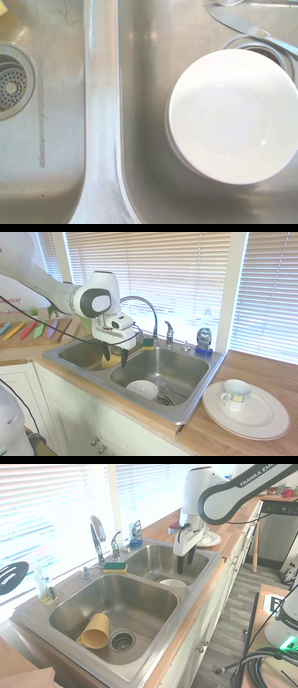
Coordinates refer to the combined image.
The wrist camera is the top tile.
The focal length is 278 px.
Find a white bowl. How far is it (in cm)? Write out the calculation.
Location: (233, 117)
Edge pixels: (232, 49), (232, 184)
Apparent size = 184 − 49 = 135 px
Actual size ≈ 13.8 cm
Depth = focal length × actual size / apparent size = 278 × 13.8 / 135 = 28.4 cm
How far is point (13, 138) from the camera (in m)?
0.406
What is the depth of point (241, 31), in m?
0.426
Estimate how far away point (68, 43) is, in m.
0.416
